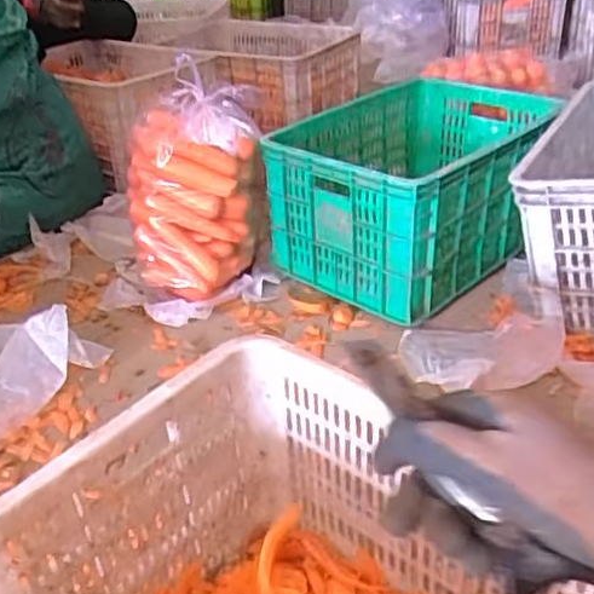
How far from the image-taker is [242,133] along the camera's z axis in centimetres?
124.3

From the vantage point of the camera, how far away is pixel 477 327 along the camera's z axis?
3.891 ft

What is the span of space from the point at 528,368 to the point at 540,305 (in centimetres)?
14.1

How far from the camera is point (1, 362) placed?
106.8 centimetres

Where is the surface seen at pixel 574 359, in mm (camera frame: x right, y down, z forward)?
(388, 87, 1042)

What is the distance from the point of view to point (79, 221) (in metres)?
1.529

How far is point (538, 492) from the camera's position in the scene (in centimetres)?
33.6

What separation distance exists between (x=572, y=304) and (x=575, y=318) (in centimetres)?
2.5

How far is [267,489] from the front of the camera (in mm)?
840

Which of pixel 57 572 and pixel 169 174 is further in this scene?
pixel 169 174

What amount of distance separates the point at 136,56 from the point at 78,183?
0.550 meters

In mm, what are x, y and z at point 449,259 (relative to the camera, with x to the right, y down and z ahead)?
(255, -64, 1229)

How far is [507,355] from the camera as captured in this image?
1.023 metres

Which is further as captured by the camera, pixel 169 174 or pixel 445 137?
pixel 445 137

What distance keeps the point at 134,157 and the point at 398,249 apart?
478mm

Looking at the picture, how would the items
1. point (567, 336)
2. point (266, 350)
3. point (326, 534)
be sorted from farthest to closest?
point (567, 336) > point (326, 534) > point (266, 350)

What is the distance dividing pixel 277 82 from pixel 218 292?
80.6 cm

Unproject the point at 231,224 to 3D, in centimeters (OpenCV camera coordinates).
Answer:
(-11.4, -12.6, 125.0)

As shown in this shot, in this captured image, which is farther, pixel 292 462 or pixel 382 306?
pixel 382 306

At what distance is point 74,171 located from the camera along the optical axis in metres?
1.521

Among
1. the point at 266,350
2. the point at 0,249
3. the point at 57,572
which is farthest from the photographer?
the point at 0,249

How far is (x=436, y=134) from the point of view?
1.560 meters

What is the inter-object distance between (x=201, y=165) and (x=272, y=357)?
580mm
